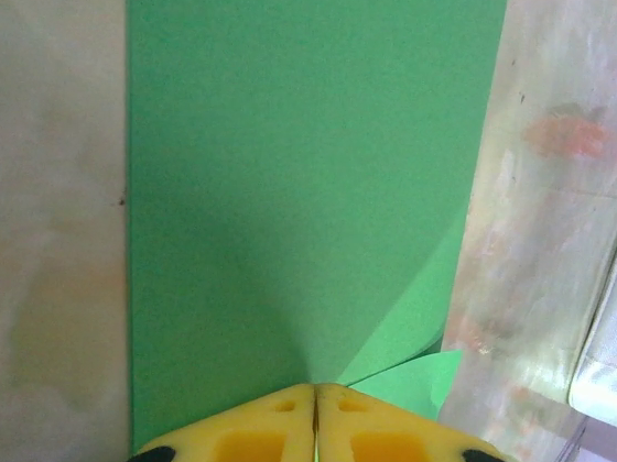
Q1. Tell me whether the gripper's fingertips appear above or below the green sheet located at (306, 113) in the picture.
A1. Below

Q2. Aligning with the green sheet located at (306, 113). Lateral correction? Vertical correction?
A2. 0.002 meters to the left, 0.055 meters up

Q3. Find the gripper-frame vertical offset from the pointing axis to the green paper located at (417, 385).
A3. 0.034 meters down

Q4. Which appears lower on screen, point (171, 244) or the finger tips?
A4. The finger tips

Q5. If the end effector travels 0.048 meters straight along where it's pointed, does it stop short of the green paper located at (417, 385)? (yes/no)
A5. No

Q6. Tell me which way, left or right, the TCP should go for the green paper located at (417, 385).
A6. Right

